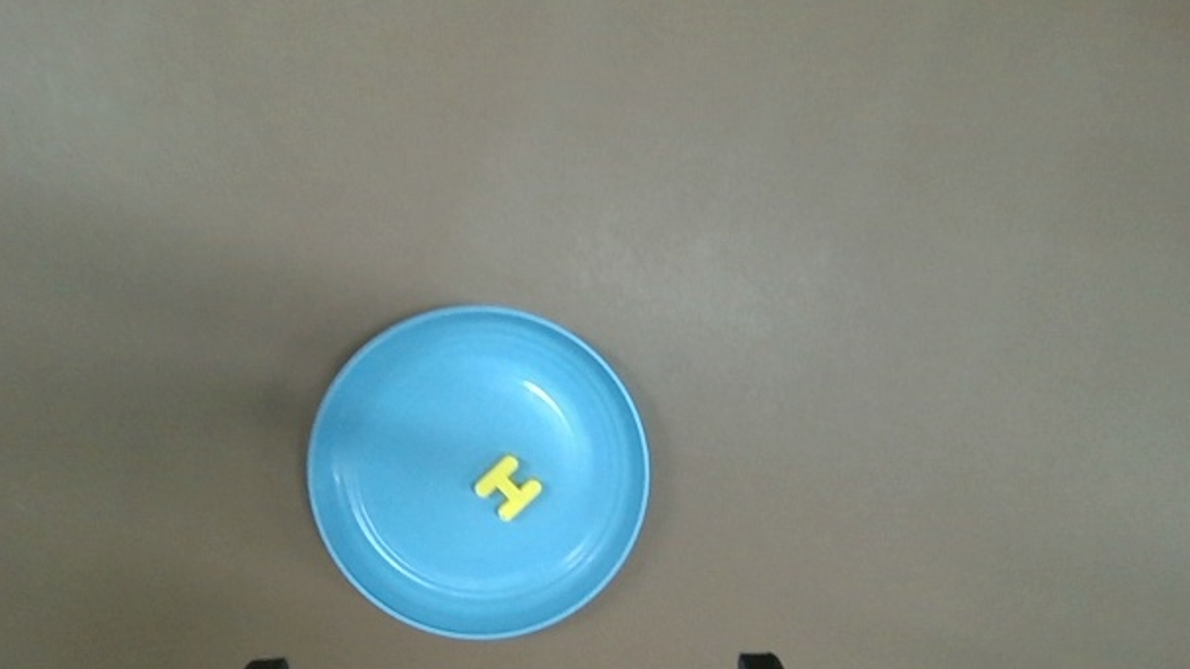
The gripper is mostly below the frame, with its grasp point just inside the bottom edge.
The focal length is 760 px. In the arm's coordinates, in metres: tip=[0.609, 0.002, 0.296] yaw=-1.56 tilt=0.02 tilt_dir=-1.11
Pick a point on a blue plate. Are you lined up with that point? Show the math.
Blue plate: pixel (398, 485)
Going straight down, the gripper lands at: (534, 437)
Error right in the image ≈ -0.081 m
Error up in the image ≈ -0.026 m
Image right, in the arm's axes = (cos(yaw), sin(yaw)) = (cos(-1.56), sin(-1.56)) = (0.011, -1.000)
Image up, in the arm's axes = (-sin(yaw), cos(yaw)) = (1.000, 0.011)
Move = error right × image right + error up × image up = -0.081 × (0.011, -1.000) + (-0.026) × (1.000, 0.011) = (-0.027, 0.081) m
Goal = tip + move = (0.609, 0.002) + (-0.027, 0.081) = (0.582, 0.083) m
Length of the move = √((-0.027)² + 0.081²) = 0.085 m
Lined up (within 0.02 m)? 0.085 ≥ 0.02, so no
